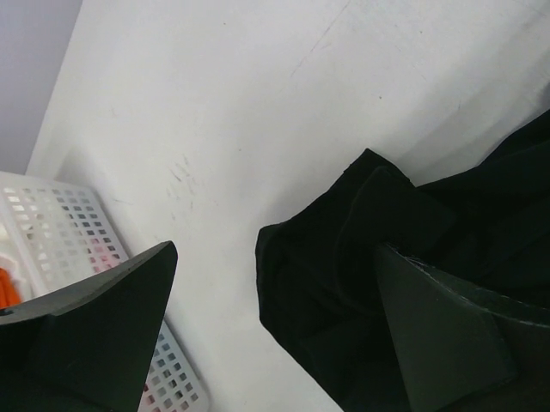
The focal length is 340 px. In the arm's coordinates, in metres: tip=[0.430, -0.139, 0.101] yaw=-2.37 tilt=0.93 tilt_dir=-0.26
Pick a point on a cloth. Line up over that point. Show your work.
Cloth: at (476, 223)
Going straight down, the gripper lands at: (337, 227)
Gap right in the image: about 0.073 m
Gap up in the image: about 0.009 m
Image right, in the arm's axes = (cos(yaw), sin(yaw)) = (cos(-2.37), sin(-2.37)) = (-0.717, -0.697)
Image up, in the arm's axes = (-sin(yaw), cos(yaw)) = (0.697, -0.717)
Move = gap right * image right + gap up * image up = 0.073 * (-0.717, -0.697) + 0.009 * (0.697, -0.717) = (-0.046, -0.057) m
Goal = tip + move = (0.430, -0.139) + (-0.046, -0.057) = (0.384, -0.196) m
Distance to move = sqrt((-0.046)^2 + (-0.057)^2) = 0.073 m
Lined up to begin with (within 0.02 m)? 0.073 >= 0.02, so no
